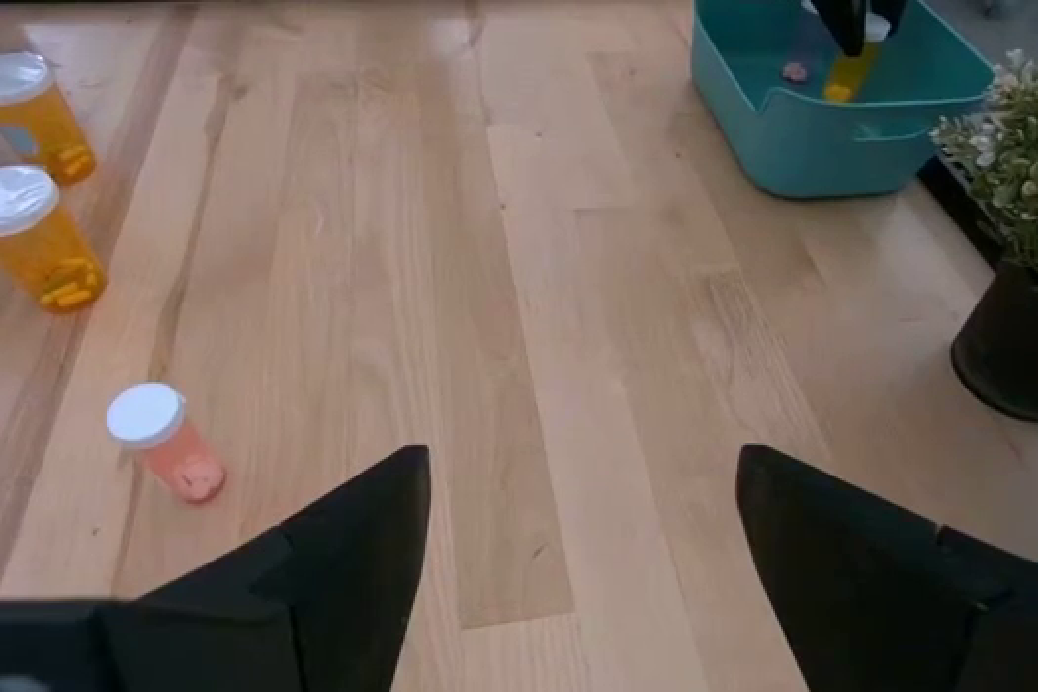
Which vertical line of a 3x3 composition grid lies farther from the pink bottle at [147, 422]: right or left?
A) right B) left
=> A
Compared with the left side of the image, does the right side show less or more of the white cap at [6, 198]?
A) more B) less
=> B
